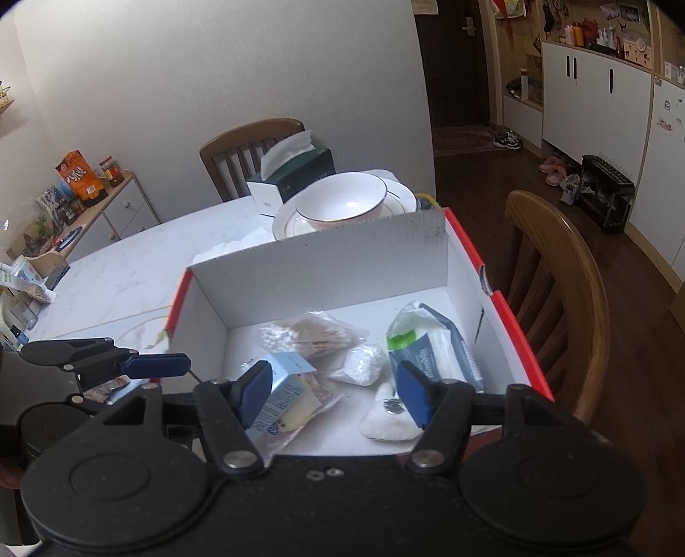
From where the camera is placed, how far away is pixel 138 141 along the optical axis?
1054 millimetres

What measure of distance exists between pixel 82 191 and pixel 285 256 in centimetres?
125.0

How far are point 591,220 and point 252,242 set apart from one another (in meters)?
1.945

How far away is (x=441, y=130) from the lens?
252.5 centimetres

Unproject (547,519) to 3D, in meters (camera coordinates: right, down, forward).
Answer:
(0.035, 0.038, 0.034)

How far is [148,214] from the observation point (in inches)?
49.21

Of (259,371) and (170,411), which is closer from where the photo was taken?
(170,411)

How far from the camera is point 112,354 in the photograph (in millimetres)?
181

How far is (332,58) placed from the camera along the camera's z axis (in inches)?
36.75

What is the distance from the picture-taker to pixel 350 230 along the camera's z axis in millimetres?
303

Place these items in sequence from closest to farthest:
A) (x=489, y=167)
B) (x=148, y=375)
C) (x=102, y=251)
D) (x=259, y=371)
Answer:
(x=259, y=371), (x=148, y=375), (x=102, y=251), (x=489, y=167)

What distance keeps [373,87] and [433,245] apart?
1.018 metres

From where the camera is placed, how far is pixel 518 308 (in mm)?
523

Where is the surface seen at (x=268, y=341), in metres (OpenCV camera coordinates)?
(-0.064, 0.046, 0.297)

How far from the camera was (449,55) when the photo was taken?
6.772 ft

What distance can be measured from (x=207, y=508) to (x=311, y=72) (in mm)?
1259

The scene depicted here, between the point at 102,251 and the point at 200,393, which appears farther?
the point at 102,251

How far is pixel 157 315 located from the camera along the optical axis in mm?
448

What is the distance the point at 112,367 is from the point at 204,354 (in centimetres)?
13.6

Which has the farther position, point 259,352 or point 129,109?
point 129,109

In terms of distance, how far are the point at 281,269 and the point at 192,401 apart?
0.829ft

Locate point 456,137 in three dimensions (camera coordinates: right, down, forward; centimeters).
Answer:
(105.4, -135.7, 240.8)

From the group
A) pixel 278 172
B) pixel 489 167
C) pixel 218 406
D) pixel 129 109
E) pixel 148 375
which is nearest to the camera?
pixel 218 406
